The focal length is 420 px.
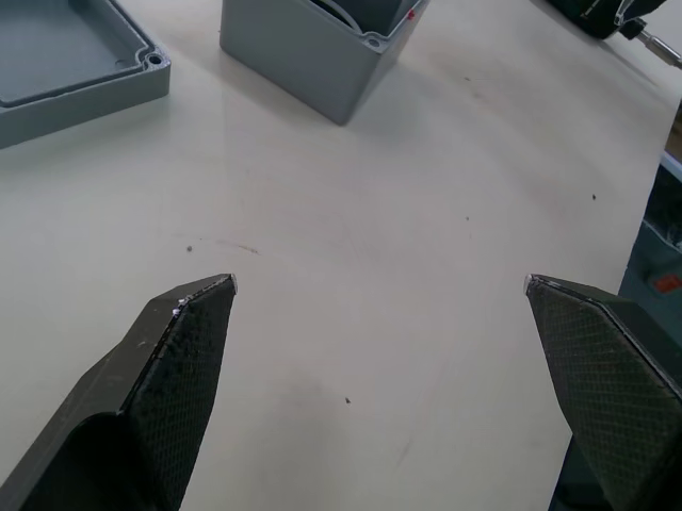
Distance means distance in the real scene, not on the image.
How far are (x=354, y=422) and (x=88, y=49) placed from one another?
0.19 meters

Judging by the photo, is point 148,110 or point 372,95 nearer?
point 148,110

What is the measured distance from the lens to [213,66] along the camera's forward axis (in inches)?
8.19

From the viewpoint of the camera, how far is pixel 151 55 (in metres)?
0.17

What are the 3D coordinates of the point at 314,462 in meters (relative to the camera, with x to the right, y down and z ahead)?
(-0.009, 0.066, 0.131)

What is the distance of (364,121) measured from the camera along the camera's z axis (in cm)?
22.1

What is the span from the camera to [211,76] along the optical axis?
20.4cm

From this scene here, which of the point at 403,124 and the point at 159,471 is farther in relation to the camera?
the point at 403,124

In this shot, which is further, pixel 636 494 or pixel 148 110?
pixel 148 110

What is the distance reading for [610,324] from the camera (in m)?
0.07

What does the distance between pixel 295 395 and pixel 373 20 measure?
0.566ft

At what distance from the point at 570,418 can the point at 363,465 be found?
79mm

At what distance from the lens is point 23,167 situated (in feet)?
0.49

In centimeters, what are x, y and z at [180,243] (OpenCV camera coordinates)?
(-6.1, -0.4, 15.7)

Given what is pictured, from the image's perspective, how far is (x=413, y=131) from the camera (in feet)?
0.76

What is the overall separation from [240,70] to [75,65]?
0.07 meters

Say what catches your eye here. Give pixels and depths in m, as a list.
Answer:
- box [310, 44]: 0.182 m
- lid [64, 64]: 0.171 m

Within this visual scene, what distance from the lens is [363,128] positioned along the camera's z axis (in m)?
0.22
